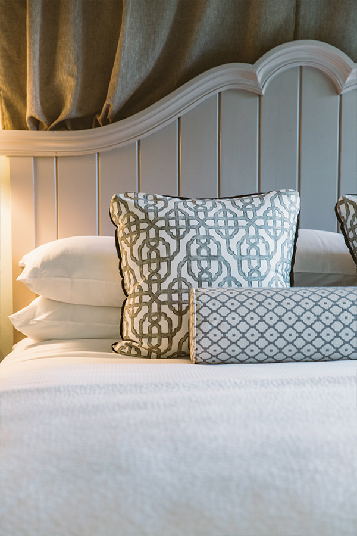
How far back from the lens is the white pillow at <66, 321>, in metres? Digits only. 1.81
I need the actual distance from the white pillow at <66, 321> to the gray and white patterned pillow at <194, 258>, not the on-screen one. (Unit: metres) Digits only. 0.46
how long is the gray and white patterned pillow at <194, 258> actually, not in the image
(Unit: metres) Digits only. 0.53
